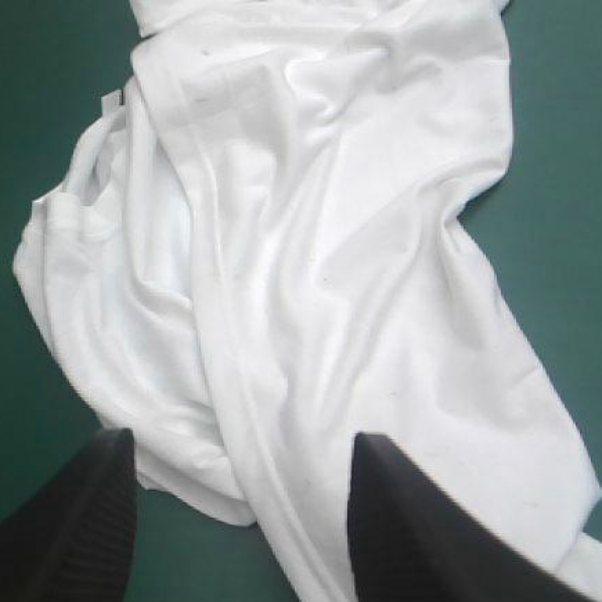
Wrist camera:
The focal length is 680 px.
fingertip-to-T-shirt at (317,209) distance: 31.0 centimetres
